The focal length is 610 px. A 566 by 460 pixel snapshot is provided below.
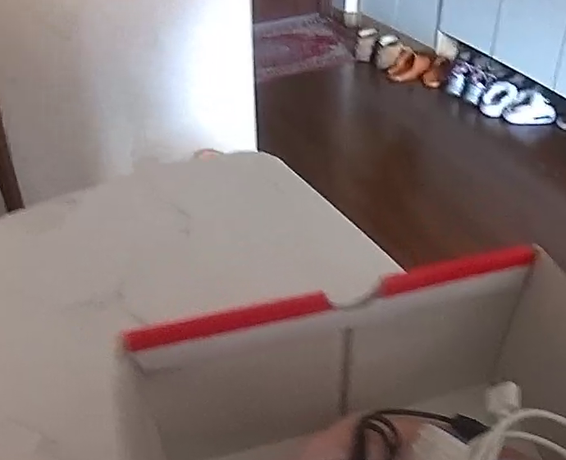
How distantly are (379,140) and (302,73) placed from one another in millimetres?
661

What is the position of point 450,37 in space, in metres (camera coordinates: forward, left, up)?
(2.500, -0.689, 0.858)

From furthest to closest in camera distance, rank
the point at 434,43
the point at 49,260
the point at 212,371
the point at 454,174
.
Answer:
the point at 434,43
the point at 454,174
the point at 49,260
the point at 212,371

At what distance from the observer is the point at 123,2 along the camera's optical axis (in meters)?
1.106

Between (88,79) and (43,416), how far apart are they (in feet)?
3.100

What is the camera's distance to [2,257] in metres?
0.461

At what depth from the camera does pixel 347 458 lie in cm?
23.0

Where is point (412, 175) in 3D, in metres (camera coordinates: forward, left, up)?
(1.904, -0.402, 0.176)

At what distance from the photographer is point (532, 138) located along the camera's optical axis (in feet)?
6.892

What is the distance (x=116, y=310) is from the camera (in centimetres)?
41.0

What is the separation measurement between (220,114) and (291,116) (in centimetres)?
92.9

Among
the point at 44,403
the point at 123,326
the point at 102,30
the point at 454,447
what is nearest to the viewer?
the point at 454,447

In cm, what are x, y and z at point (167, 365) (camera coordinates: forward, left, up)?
(25.7, 5.1, -5.7)

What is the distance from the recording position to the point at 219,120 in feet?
4.443

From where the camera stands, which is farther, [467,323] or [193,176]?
[193,176]

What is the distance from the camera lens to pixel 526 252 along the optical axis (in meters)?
0.280

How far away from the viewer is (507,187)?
184.7 cm

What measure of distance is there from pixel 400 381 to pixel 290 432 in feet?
0.216

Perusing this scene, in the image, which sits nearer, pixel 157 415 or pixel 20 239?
pixel 157 415

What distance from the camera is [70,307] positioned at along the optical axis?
41.3 centimetres

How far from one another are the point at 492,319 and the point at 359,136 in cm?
186.0

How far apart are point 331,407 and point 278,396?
1.45 inches

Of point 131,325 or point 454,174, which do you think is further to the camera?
point 454,174
